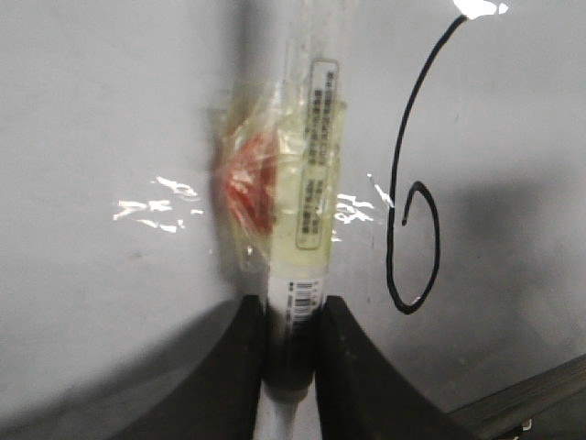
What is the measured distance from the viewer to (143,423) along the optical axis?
0.208ft

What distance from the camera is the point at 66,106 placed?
10.7 centimetres

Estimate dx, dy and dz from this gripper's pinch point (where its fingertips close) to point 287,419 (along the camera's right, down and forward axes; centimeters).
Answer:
(-0.1, 2.4, 0.4)

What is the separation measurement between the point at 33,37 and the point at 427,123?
0.417 ft

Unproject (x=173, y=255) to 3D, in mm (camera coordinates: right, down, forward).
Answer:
(-33, 15, 126)

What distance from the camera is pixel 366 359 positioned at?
0.275 feet

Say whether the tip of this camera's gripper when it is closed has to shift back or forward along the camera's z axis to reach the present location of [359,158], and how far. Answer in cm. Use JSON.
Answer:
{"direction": "forward", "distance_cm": 3.8}

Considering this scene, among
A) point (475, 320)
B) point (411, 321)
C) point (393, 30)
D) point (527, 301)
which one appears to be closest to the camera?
point (393, 30)

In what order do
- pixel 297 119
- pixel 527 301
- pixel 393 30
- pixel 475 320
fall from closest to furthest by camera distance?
pixel 297 119 < pixel 393 30 < pixel 475 320 < pixel 527 301

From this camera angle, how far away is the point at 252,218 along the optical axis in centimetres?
12.0

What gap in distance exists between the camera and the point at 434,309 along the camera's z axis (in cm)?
18.8

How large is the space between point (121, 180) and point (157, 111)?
0.78 inches

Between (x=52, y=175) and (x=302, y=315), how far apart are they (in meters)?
0.069

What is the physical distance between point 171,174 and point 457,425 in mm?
89

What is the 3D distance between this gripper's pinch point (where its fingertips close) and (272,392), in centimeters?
1.5

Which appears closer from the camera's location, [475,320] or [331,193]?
[331,193]

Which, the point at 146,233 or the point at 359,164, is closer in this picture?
the point at 146,233

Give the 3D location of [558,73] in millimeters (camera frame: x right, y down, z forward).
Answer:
(120, -58, 208)

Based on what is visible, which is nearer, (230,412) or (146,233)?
(230,412)

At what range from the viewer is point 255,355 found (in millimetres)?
89

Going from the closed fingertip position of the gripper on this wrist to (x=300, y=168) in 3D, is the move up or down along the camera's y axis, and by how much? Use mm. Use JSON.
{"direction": "up", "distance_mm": 41}

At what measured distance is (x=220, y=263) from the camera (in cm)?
13.5

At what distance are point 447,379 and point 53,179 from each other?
0.578 ft

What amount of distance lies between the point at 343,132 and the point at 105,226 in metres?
0.078

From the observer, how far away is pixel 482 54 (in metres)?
0.178

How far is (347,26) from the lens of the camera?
0.143 metres

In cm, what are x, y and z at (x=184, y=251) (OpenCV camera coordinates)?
(-3.1, 1.4, 12.8)
